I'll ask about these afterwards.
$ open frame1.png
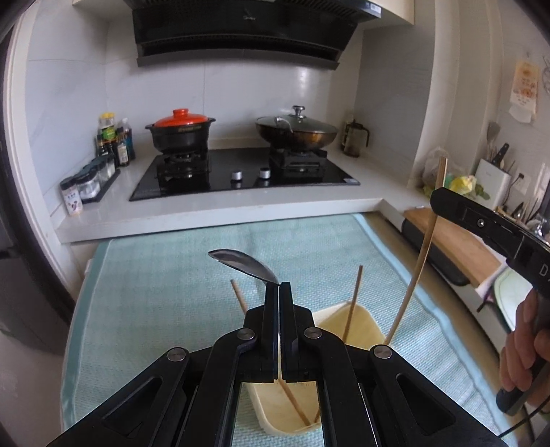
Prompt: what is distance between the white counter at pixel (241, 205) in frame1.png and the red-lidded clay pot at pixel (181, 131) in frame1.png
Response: about 32.7 cm

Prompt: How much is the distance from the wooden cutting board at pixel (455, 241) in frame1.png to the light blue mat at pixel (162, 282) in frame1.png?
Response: about 74.0 cm

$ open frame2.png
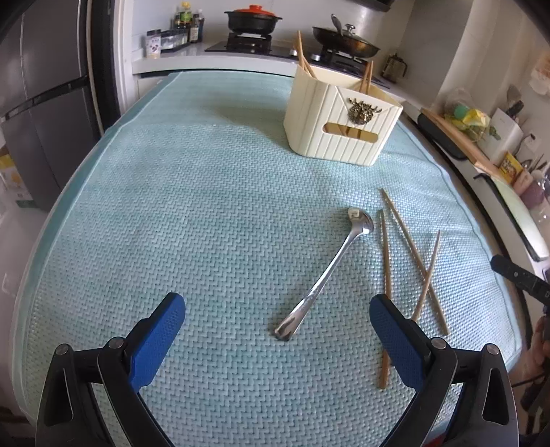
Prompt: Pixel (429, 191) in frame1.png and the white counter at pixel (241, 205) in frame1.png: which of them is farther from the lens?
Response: pixel (429, 191) in frame1.png

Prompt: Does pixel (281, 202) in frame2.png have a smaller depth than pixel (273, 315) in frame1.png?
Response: no

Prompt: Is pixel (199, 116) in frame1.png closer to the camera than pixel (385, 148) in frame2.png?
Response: no

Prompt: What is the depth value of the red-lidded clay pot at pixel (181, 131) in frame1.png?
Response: about 62.4 cm

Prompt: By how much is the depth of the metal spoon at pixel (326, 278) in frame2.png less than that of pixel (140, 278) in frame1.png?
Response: 19.4 cm

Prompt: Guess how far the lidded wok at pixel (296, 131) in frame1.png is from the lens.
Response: about 66.8 cm

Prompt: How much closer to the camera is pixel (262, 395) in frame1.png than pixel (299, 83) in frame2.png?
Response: 4.9 cm

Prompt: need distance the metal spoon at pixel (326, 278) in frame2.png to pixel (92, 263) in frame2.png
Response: about 24.4 cm

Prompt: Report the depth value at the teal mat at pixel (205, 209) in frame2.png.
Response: about 24.2 cm

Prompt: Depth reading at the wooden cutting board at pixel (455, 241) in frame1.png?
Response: about 47.0 cm

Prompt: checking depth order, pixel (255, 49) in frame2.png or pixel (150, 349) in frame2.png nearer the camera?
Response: pixel (150, 349) in frame2.png

